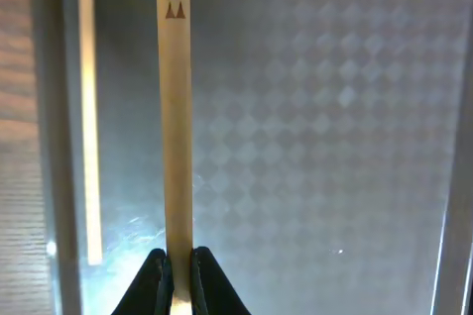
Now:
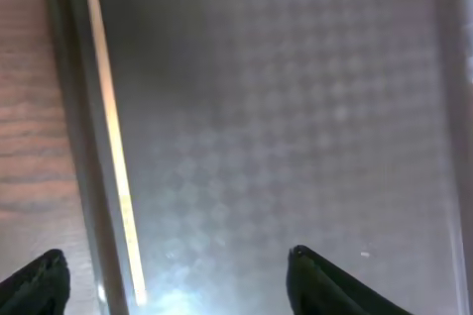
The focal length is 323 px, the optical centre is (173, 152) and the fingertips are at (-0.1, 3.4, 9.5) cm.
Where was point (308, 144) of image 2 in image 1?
[303, 126]
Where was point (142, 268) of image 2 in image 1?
[100, 229]
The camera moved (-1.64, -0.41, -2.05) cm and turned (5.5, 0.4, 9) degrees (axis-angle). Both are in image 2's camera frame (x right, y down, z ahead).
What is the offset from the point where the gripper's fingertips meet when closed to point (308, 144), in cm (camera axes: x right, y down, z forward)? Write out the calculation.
Match in image 1: (303, 126)
Lens distortion: small
Corrected for the turn = (303, 126) rotated by (-5.5, -0.4, -9) degrees = (296, 137)
Parallax in x = 296 − 308 = -12 px
Pixels from centre = 296 − 173 = 123 px
Depth = (focal length × move right − pixels from centre × move ahead) ÷ parallax = (323 × (-1.64) − 123 × (-2.05)) ÷ (-12) = (-529.72 − (-252.15)) ÷ (-12) = -277.57 ÷ (-12) = 23.1 cm
Right of the camera = (x − centre x) × depth ÷ focal length = (308 − 173) × 23.1 ÷ 323 = 9.7 cm
Down from the camera = (y − centre y) × depth ÷ focal length = (144 − 152) × 23.1 ÷ 323 = -0.6 cm
From the fingertips = (right, down, depth) − fingertips = (9.7, -0.6, 23.1) − (-0.1, 3.4, 9.5) = (9.8, -4.0, 13.6) cm
If I closed now, would that point be between the fingertips? no
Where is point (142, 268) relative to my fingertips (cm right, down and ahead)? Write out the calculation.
Match in image 1: (100, 229)
Lens distortion: small
Corrected for the turn = (100, 229) rotated by (-5.5, -0.4, -9) degrees = (111, 274)
Parallax in x = 111 − 142 = -31 px
Pixels from centre = 111 − 173 = -62 px
Depth = (focal length × move right − pixels from centre × move ahead) ÷ parallax = (323 × (-1.64) − (-62) × (-2.05)) ÷ (-31) = (-529.72 − 127.1) ÷ (-31) = -656.82 ÷ (-31) = 21.2 cm
Right of the camera = (x − centre x) × depth ÷ focal length = (142 − 173) × 21.2 ÷ 323 = -2.0 cm
Down from the camera = (y − centre y) × depth ÷ focal length = (268 − 152) × 21.2 ÷ 323 = 7.6 cm
From the fingertips = (right, down, depth) − fingertips = (-2.0, 7.6, 21.2) − (-0.1, 3.4, 9.5) = (-1.9, 4.2, 11.7) cm
If I closed now, would that point be between the fingertips? no
